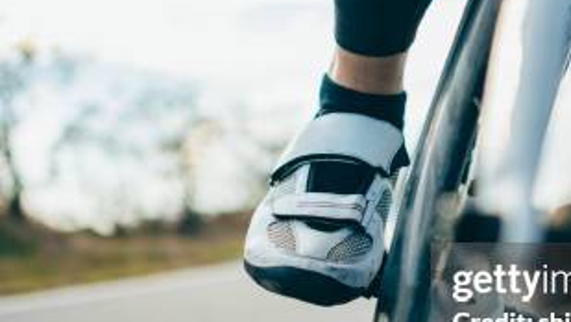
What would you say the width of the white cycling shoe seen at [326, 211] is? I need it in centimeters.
~8.6 cm.
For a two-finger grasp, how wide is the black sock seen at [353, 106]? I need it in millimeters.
~74 mm.
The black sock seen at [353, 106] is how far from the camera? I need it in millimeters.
~735 mm.
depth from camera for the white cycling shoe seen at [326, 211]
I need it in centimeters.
~68.9 cm.
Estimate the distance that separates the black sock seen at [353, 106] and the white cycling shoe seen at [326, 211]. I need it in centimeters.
~9.0 cm.
